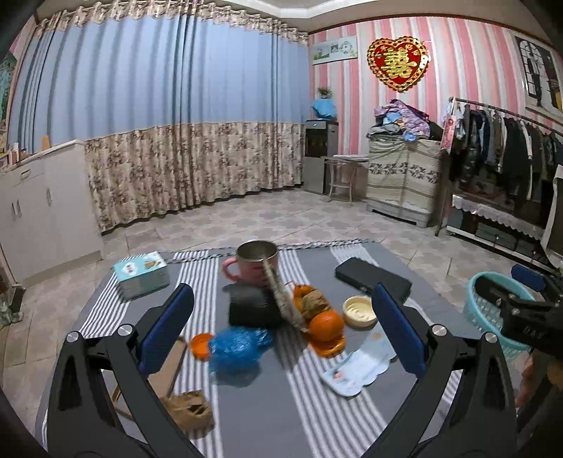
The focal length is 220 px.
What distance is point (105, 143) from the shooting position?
1.475 meters

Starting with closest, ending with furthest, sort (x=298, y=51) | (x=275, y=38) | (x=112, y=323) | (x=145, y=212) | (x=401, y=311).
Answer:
1. (x=401, y=311)
2. (x=112, y=323)
3. (x=145, y=212)
4. (x=275, y=38)
5. (x=298, y=51)

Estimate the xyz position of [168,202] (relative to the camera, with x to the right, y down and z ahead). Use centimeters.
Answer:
(-123.3, -23.4, 214.4)

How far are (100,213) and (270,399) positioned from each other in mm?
2271

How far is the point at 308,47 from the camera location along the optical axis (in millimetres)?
2629

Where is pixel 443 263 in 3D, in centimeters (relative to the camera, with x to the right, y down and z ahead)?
(122.3, 29.3, 128.1)

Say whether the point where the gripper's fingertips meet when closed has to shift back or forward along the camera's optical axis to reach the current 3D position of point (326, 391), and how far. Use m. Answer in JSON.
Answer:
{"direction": "forward", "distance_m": 0.072}

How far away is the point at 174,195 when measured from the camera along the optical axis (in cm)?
216.0

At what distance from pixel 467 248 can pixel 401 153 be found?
1135 millimetres

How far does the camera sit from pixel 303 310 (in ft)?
1.030

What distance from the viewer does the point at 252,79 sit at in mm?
2302

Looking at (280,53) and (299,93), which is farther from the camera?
(299,93)

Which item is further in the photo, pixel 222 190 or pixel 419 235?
pixel 222 190

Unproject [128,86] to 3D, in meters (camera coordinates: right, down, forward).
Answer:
(-1.506, -1.366, 1.423)

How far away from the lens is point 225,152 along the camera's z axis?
2452 mm

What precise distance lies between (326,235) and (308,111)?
2.201m

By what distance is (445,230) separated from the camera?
1.805 metres

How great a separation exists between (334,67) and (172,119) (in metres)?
2.327

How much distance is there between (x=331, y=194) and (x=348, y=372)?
2815mm

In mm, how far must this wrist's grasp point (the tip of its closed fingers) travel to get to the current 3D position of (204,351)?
209

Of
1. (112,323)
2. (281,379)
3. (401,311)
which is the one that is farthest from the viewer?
(112,323)

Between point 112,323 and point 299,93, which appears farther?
point 299,93

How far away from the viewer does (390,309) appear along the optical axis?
0.277 feet

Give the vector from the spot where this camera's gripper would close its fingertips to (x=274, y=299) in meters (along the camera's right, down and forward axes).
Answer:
(-0.009, 0.070, 0.160)

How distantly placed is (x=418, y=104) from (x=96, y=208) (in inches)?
142.64

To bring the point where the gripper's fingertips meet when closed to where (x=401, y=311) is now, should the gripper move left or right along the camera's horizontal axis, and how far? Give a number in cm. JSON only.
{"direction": "right", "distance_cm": 5.2}

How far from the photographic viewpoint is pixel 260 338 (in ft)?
0.866
